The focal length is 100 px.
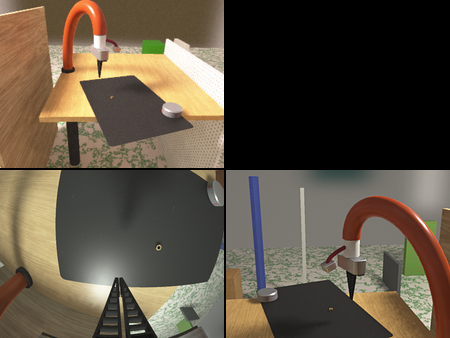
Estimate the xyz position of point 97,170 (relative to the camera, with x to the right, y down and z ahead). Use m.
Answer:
(-0.033, -0.185, 0.155)

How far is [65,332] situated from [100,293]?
0.338 meters

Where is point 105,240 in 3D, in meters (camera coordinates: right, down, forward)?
(-0.015, -0.029, 0.212)

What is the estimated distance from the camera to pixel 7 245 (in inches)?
8.77

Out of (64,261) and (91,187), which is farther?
(64,261)

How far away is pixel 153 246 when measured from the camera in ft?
0.704

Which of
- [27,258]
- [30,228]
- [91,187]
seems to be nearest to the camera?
[91,187]

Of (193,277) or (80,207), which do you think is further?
(193,277)

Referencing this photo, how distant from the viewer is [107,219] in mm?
196

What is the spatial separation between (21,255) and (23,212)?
147 millimetres

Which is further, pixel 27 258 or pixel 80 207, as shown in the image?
pixel 27 258

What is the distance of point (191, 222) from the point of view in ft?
0.615

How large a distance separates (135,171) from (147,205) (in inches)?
3.36

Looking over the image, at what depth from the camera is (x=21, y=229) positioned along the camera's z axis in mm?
203

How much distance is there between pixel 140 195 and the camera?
0.175 m

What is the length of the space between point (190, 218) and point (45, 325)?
2.314ft

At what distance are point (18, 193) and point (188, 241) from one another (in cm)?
54.0

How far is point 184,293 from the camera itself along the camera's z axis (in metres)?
1.377

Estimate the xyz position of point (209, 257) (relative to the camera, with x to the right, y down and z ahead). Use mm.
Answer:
(351, 15, 221)

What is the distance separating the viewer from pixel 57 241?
0.214 metres

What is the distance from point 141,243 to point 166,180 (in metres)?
0.171

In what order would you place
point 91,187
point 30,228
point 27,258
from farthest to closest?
point 27,258
point 30,228
point 91,187

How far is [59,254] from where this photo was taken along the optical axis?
22.6 centimetres
